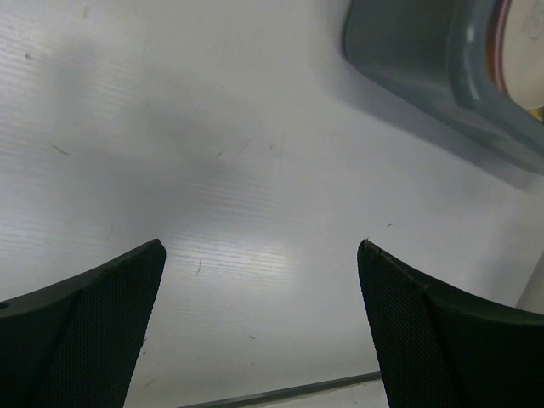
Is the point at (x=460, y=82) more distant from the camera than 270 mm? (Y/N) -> N
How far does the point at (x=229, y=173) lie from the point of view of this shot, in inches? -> It's roughly 11.4 in from the lens.
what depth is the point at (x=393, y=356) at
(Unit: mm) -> I'd say 103 mm.
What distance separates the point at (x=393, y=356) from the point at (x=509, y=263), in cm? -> I get 71.1 cm.
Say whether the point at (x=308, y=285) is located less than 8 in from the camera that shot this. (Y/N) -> N
